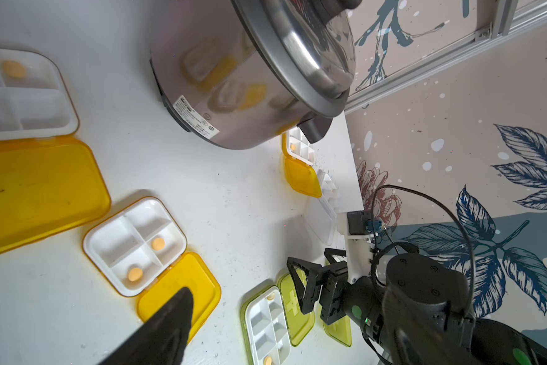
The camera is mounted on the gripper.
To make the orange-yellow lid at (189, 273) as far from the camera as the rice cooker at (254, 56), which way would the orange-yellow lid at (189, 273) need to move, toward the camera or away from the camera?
toward the camera
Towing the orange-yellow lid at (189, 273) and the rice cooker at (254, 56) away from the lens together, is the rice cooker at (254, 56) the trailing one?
yes
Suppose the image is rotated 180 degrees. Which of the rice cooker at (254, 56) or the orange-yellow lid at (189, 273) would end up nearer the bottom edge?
the rice cooker
